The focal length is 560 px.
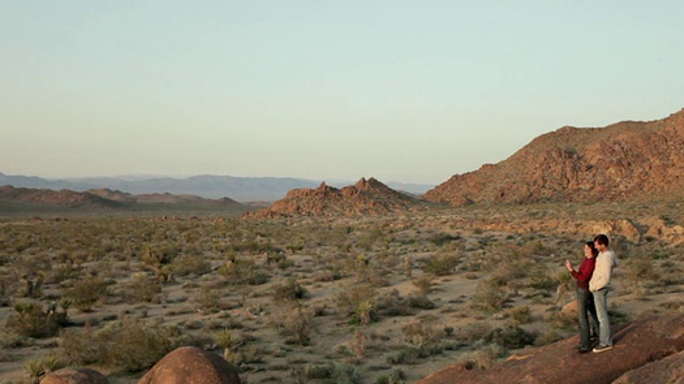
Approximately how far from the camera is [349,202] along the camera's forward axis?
71823mm

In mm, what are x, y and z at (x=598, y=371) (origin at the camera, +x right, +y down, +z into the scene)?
(2783, 1949, 5913)

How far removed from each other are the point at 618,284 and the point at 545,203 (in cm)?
4729

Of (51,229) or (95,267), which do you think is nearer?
(95,267)

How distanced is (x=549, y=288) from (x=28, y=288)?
19.6 meters

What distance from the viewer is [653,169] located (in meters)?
63.0

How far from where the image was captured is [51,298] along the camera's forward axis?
21157 millimetres

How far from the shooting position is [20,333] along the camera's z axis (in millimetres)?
15645

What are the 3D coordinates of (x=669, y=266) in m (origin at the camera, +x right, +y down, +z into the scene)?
(13.29, 3.02, 22.12)

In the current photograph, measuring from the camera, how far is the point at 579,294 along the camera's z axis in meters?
6.95

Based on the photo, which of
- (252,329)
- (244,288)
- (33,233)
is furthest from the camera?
(33,233)

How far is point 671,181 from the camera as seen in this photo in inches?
2338

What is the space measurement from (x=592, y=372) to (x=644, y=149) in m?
69.7

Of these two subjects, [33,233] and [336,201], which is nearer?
[33,233]

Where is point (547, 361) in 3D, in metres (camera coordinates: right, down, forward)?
(2.37, 1.95, 6.30)

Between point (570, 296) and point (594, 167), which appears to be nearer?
point (570, 296)

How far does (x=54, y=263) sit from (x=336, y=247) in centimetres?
1572

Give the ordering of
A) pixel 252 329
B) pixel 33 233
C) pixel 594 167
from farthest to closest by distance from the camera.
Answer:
pixel 594 167 → pixel 33 233 → pixel 252 329

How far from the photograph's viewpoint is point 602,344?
6.30 m

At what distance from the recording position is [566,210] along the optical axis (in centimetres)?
5247

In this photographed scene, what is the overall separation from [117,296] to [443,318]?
12426mm

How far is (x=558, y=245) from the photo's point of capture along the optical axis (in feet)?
102

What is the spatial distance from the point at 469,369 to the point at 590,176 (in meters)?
67.3
